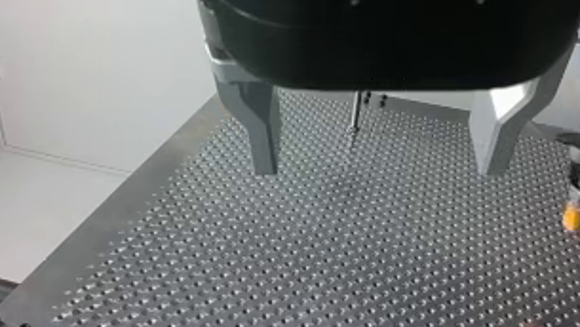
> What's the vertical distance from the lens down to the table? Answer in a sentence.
It's 0.442 m up.
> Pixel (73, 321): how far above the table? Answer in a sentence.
Its height is 0.000 m.
